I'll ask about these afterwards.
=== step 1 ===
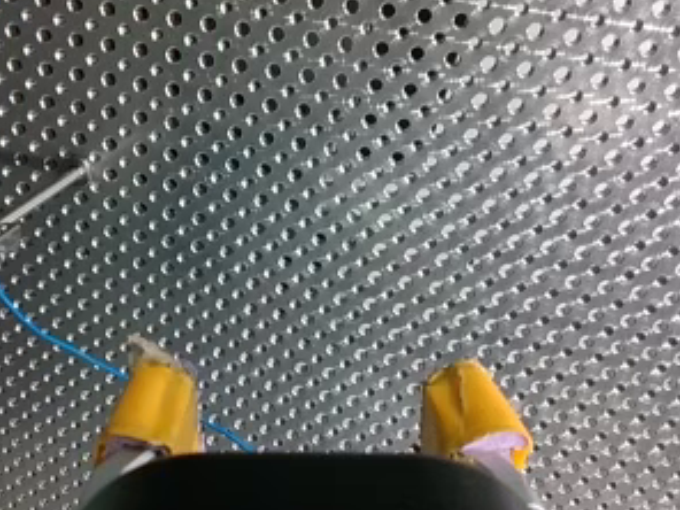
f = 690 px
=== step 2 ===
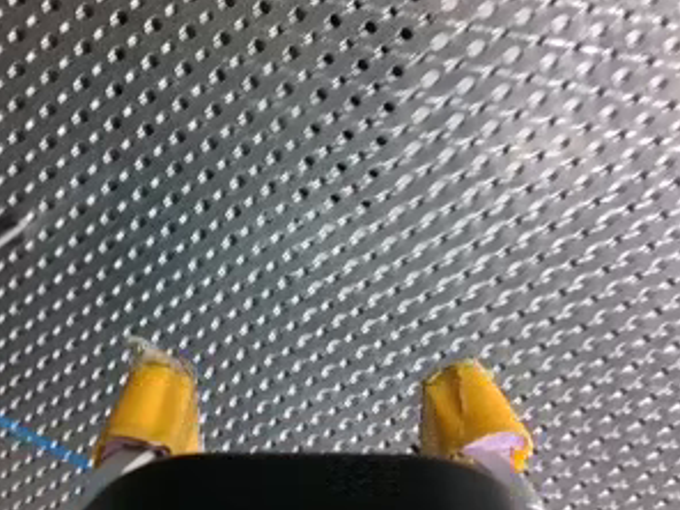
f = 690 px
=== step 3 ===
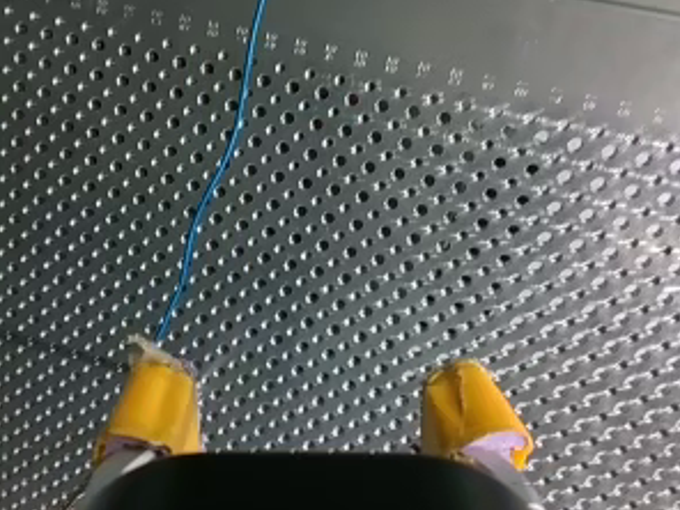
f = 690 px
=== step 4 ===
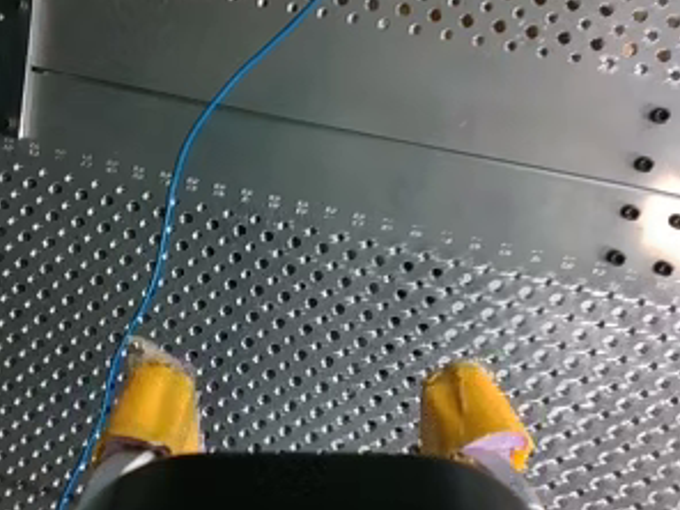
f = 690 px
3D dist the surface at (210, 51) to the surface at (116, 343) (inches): 8.8
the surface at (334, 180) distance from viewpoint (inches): 18.6
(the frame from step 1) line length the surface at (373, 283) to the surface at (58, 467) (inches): 12.2
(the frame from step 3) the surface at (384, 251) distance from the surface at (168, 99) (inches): 7.1
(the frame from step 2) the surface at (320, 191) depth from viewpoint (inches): 16.7
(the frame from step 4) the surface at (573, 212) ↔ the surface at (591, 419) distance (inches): 5.6
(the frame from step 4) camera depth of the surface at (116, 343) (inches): 20.1
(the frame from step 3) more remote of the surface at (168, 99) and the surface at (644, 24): surface at (168, 99)
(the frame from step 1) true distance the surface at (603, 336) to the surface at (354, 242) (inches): 6.7
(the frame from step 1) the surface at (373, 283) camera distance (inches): 17.9
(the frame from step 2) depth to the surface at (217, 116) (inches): 16.2
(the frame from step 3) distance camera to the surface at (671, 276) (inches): 17.5
